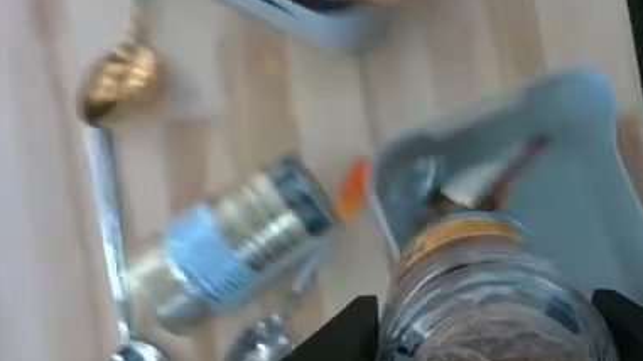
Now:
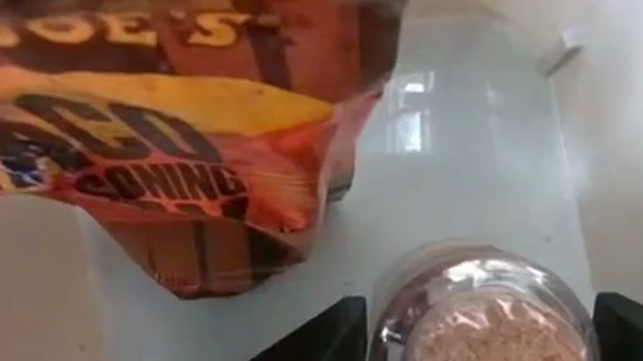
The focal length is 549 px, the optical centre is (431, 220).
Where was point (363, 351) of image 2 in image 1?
on the gripper
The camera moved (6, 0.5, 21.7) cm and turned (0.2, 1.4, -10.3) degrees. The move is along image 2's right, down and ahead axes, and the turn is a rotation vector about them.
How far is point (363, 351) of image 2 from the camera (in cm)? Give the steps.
Same point in image 1: it moves with the camera, so can't triangulate
Estimated depth ≈ 9.9 cm
